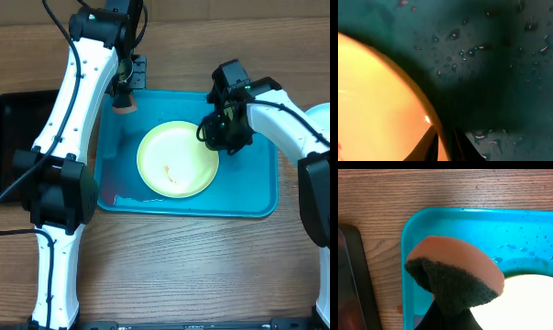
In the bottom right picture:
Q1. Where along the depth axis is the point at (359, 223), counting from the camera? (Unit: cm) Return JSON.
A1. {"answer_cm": 22.0}

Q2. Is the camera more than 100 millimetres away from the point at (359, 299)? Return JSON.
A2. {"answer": true}

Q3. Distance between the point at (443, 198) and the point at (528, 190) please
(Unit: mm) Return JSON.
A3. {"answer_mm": 120}

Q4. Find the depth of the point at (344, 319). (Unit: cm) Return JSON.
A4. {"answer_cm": 25.2}

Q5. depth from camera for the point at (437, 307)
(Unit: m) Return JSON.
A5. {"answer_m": 0.072}

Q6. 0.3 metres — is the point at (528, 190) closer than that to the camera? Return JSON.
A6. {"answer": true}

